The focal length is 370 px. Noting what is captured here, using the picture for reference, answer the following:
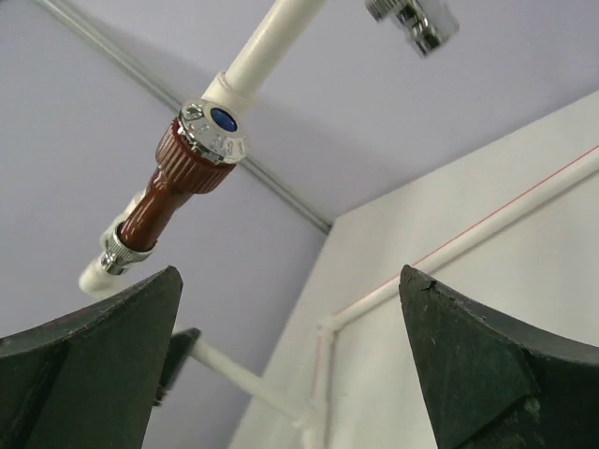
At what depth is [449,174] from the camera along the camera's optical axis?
2.336 ft

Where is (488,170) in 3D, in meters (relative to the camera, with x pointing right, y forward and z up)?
(0.321, 0.620, 0.097)

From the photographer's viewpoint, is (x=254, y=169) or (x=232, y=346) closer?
(x=232, y=346)

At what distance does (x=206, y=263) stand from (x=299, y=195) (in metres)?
0.327

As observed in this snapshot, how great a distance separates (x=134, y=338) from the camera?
106 mm

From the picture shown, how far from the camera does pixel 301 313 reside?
837mm

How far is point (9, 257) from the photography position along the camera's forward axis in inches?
26.85

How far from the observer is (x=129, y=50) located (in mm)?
878

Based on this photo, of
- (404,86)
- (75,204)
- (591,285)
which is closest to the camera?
(591,285)

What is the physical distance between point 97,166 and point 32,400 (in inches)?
34.06

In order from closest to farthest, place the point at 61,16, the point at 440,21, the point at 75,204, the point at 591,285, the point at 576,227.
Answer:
1. the point at 440,21
2. the point at 591,285
3. the point at 576,227
4. the point at 75,204
5. the point at 61,16

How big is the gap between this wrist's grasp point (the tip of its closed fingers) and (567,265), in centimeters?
38.9

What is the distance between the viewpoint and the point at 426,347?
121 millimetres

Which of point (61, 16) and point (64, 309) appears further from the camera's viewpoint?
point (61, 16)

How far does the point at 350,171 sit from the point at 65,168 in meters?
0.633

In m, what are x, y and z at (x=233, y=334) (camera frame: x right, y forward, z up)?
(-0.156, 0.868, -0.253)

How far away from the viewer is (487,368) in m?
0.083

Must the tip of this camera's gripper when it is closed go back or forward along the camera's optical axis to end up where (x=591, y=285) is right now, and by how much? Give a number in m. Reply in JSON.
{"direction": "forward", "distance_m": 0.216}

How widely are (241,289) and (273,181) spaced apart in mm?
313

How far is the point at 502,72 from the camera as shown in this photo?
58.4 centimetres

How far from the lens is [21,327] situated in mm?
664

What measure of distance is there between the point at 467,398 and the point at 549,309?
36.9cm

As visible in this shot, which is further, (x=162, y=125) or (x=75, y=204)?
(x=162, y=125)

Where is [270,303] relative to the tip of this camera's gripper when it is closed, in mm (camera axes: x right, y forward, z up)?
(-69, 793, -175)

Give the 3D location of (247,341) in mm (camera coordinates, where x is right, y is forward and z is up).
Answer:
(-125, 881, -275)

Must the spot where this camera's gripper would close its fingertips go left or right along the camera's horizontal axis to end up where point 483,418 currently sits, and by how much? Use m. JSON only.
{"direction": "right", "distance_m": 0.047}

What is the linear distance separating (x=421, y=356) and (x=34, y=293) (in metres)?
0.786
